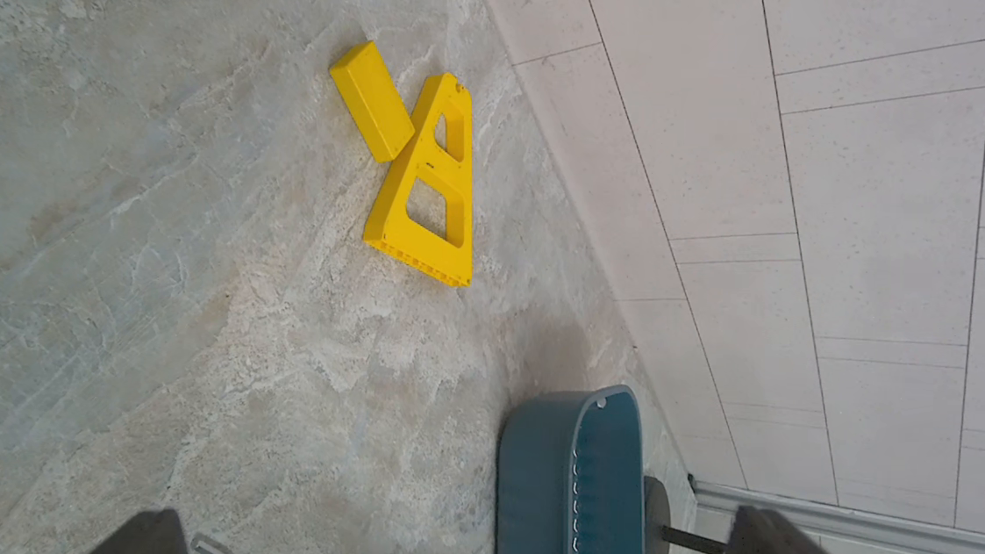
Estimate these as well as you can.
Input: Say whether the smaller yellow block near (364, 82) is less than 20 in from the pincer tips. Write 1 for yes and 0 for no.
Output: 1
